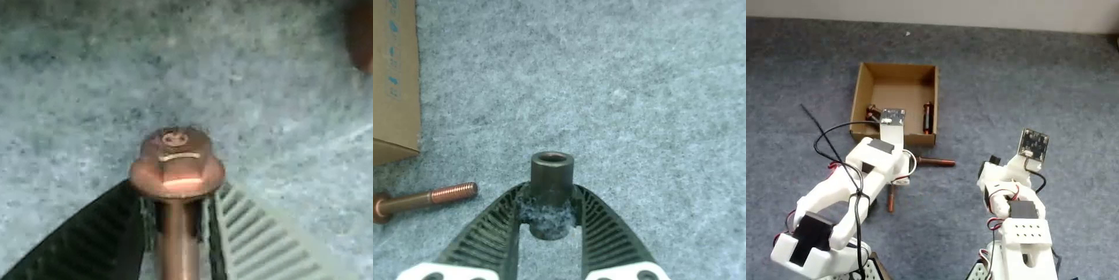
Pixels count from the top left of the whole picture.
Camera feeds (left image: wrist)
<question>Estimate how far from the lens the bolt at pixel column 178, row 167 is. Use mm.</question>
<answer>I'd say 105 mm.</answer>
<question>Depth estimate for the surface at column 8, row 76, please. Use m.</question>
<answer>I'd say 0.113 m.</answer>
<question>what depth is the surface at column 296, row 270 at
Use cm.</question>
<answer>About 9.4 cm.</answer>
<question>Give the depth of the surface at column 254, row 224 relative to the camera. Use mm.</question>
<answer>Close to 106 mm.</answer>
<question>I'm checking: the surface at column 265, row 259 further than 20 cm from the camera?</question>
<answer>no</answer>
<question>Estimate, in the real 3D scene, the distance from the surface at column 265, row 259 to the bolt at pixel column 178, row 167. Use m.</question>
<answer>Approximately 0.024 m.</answer>
